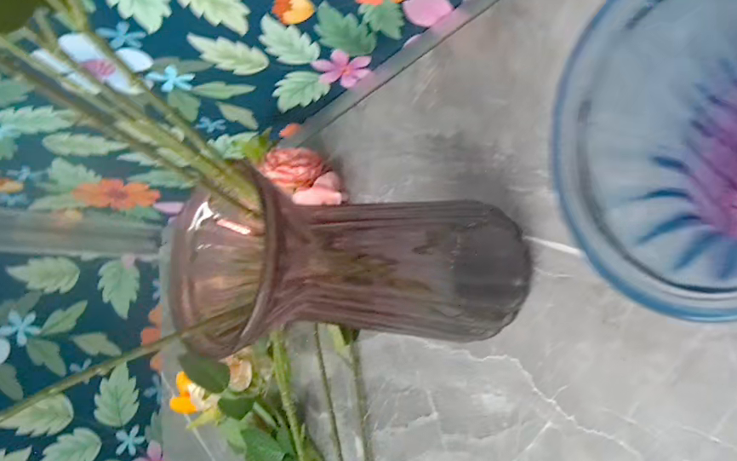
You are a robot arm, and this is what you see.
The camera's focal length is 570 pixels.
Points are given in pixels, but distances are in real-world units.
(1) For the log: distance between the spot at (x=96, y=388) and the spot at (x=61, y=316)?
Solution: 0.096 m
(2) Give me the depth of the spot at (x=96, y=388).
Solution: 0.910 m
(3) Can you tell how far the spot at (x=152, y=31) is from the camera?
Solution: 0.556 m
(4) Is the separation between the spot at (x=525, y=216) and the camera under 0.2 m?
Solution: No
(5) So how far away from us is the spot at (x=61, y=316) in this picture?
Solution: 0.904 m
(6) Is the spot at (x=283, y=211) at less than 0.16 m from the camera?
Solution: No
